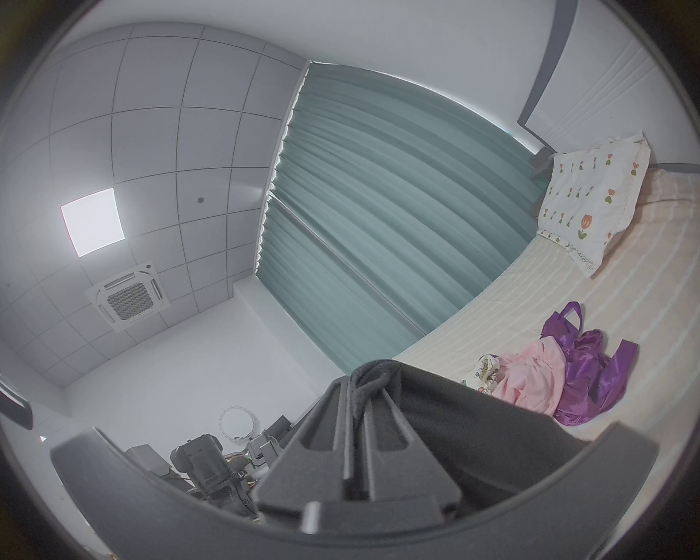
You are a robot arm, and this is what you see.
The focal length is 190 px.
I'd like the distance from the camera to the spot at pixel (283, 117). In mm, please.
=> 1658 mm
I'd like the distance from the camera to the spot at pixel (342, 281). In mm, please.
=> 2149 mm
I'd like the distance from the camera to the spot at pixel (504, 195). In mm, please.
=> 1011 mm
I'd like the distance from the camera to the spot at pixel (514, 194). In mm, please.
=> 967 mm
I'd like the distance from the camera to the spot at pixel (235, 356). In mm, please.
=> 2568 mm
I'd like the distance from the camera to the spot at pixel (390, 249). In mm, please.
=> 1672 mm
